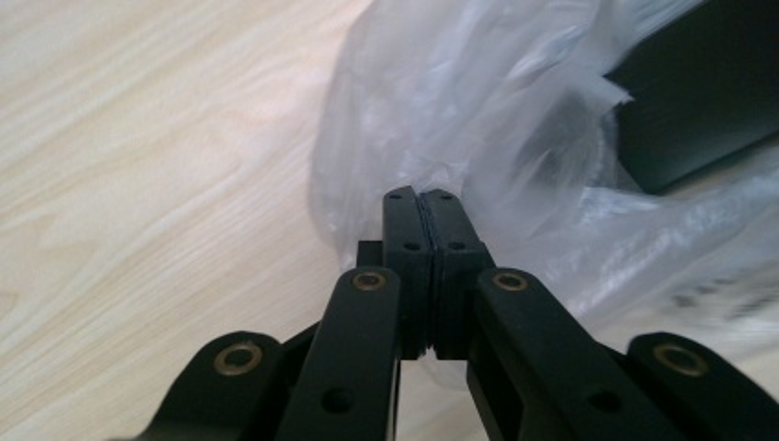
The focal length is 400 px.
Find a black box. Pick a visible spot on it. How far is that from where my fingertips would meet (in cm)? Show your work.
Where the fingertips would meet: pixel (425, 243), depth ≈ 11.2 cm
Black box: pixel (706, 101), depth ≈ 14.0 cm
Ahead = object depth - fingertip depth = 14.0 - 11.2 = 2.8 cm
Right of the fingertips ≈ 10.2 cm
Down from the fingertips ≈ -4.8 cm
Straight-line distance = √(ahead² + right² + down²) = √(2.8² + 10.2² + (-4.8)²) = 11.6 cm
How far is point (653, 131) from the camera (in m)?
0.143
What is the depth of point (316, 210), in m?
0.160
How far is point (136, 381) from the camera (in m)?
0.160
